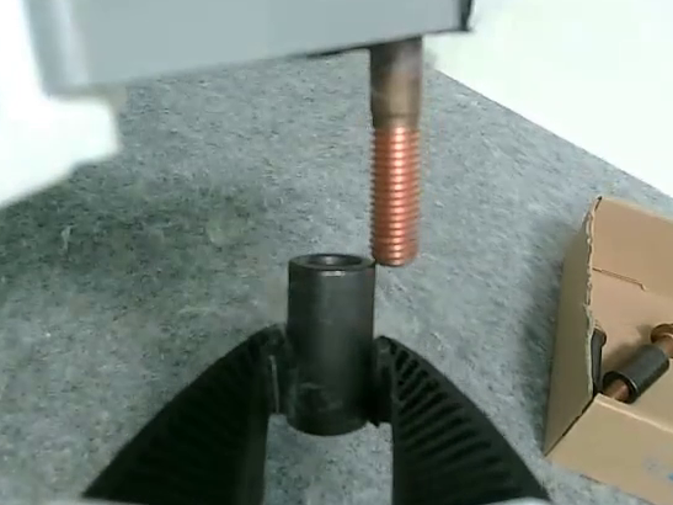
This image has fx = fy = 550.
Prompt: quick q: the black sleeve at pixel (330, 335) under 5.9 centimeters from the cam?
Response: No

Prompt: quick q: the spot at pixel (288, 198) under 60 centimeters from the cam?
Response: Yes

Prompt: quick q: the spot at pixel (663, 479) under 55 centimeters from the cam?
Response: Yes

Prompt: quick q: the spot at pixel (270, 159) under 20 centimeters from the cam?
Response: No

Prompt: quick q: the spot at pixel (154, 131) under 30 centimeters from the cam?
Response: No

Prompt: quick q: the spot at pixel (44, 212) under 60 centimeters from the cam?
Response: Yes

